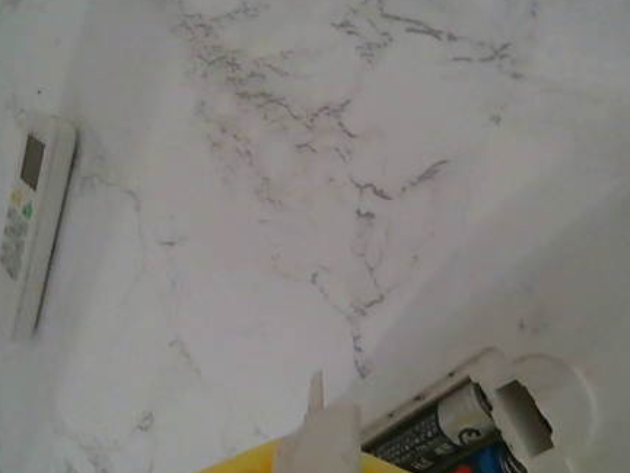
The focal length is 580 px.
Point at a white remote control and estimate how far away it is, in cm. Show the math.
Pixel: (35, 202)
Edge pixels: (8, 337), (53, 117)
Span in pixels = √((53 − 8)² + (337 − 117)²) = 225 px
True span ≈ 12.7 cm
Depth = focal length × true span ÷ span in pixels = 580 × 12.7 ÷ 225 = 32.7 cm
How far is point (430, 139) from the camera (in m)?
0.139
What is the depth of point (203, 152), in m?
0.217
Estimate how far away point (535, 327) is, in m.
0.114
